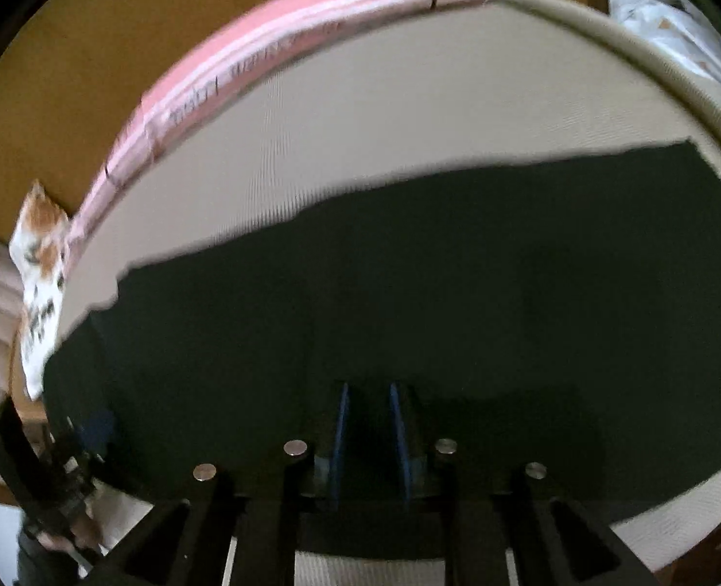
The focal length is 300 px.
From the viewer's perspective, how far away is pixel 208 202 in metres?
0.239

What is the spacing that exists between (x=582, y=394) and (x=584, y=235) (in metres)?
0.072

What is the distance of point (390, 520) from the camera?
98 mm

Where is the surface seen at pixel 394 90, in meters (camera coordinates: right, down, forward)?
(0.026, -0.164, 0.200)

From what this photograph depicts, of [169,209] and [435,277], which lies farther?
[169,209]

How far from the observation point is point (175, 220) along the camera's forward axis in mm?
259

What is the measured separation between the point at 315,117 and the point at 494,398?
0.796 feet

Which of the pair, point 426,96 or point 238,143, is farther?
point 238,143

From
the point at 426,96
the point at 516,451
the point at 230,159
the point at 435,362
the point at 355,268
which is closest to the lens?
the point at 516,451

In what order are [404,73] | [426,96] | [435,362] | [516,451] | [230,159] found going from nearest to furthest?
[516,451] → [435,362] → [426,96] → [404,73] → [230,159]

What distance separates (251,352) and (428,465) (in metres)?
0.115

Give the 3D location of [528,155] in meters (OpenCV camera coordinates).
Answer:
(0.092, -0.078, 0.136)

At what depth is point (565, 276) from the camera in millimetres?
108

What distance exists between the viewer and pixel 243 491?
2.51 inches

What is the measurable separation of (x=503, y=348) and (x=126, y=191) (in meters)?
0.630

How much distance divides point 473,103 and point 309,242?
146 millimetres

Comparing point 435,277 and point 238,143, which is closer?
point 435,277

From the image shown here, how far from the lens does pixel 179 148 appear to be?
350 mm

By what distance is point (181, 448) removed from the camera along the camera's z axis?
15.2cm

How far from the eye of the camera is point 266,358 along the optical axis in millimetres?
150

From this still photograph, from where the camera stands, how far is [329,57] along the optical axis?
0.277 m

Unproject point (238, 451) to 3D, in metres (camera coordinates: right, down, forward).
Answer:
(-0.066, 0.084, 0.135)

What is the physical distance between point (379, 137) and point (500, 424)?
181 millimetres
